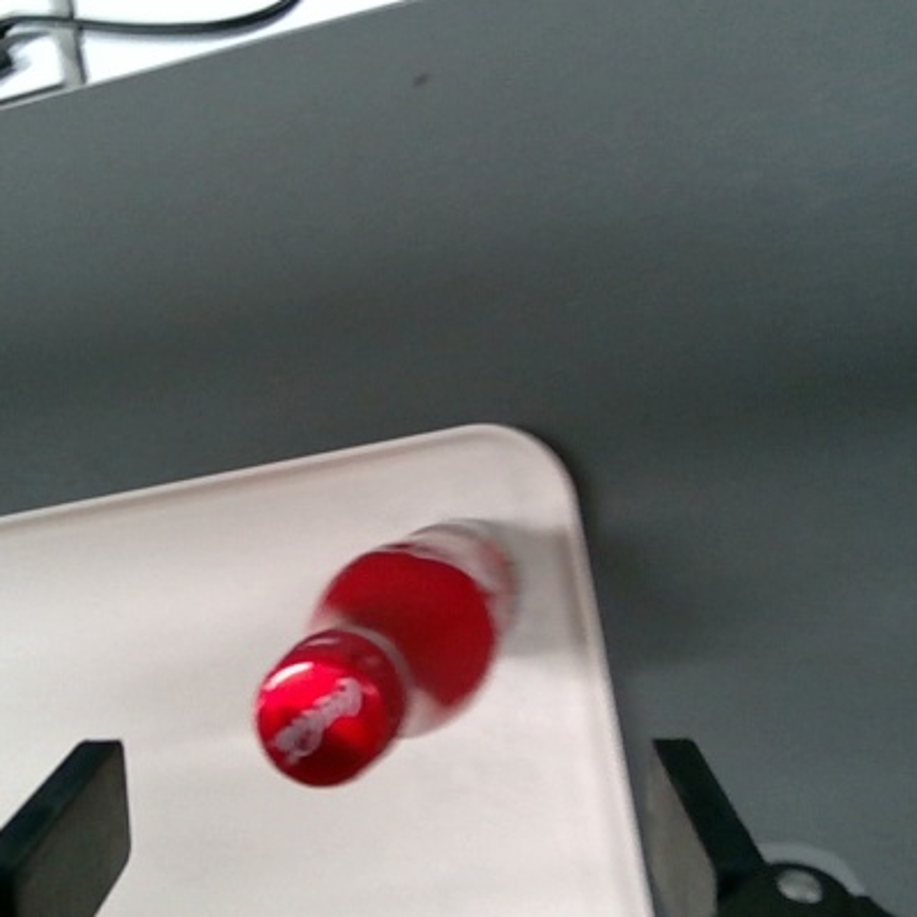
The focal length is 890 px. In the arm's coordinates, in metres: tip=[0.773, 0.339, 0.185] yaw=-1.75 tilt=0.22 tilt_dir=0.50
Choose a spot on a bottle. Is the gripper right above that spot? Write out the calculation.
Bottle: at (410, 623)
Going straight down, the gripper lands at: (441, 667)
Gap right in the image ≈ -0.008 m
Gap up in the image ≈ 0.012 m
Image right, in the arm's axes = (cos(yaw), sin(yaw)) = (cos(-1.75), sin(-1.75)) = (-0.178, -0.984)
Image up, in the arm's axes = (-sin(yaw), cos(yaw)) = (0.984, -0.178)
Move = gap right × image right + gap up × image up = -0.008 × (-0.178, -0.984) + 0.012 × (0.984, -0.178) = (0.013, 0.006) m
Target = tip + move = (0.773, 0.339) + (0.013, 0.006) = (0.786, 0.345) m
Distance to move = √(0.013² + 0.006²) = 0.014 m
Lined up (within 0.02 m)? 0.014 < 0.02, so yes
